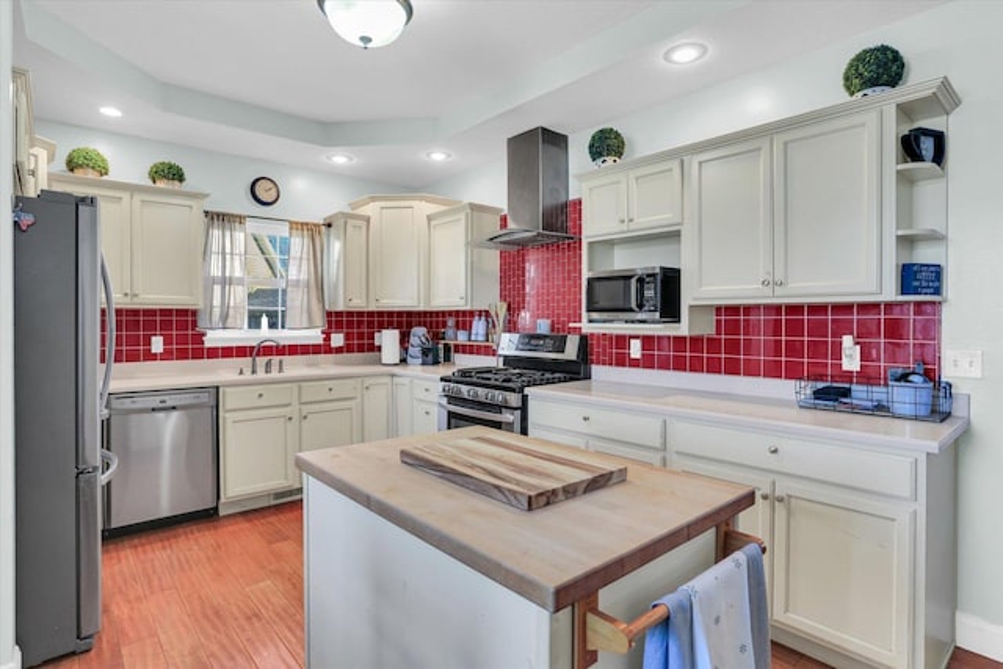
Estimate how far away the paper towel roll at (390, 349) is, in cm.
468.0
